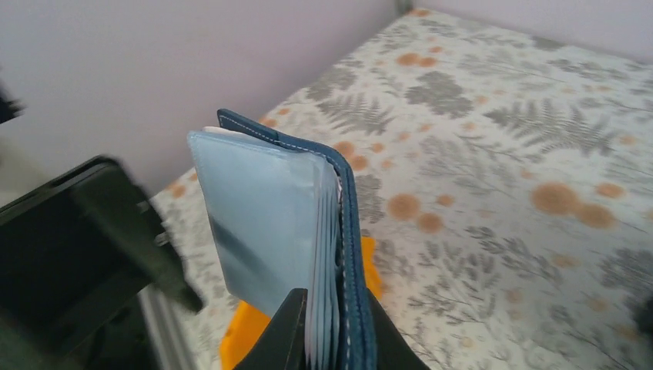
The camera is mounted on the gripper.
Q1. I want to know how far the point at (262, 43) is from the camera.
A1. around 61.3 centimeters

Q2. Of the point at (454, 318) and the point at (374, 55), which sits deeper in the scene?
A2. the point at (374, 55)

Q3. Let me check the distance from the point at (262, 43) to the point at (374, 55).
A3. around 21.8 centimeters

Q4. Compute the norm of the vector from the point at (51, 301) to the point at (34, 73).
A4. around 46.4 centimeters

